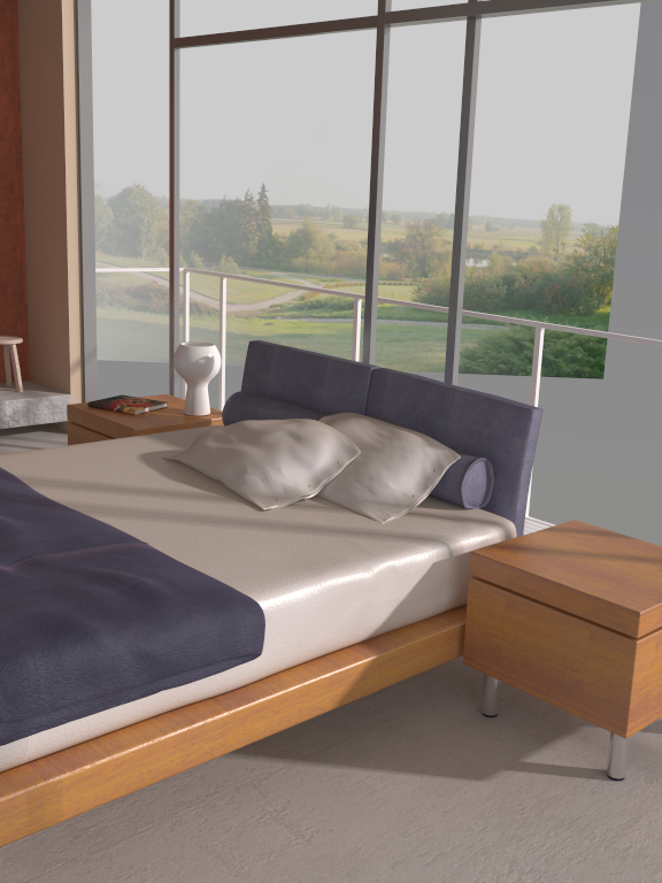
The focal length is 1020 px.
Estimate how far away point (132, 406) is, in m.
4.994
